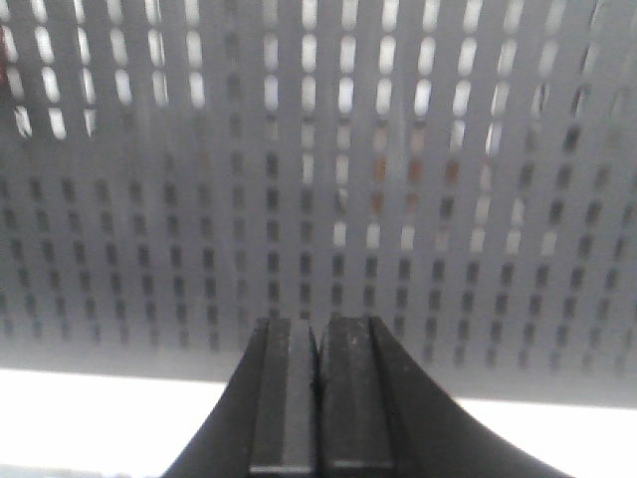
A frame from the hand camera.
the white tabletop seen at <101, 419> depth estimate:
26.2 centimeters
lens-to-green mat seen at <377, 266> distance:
Green mat not found
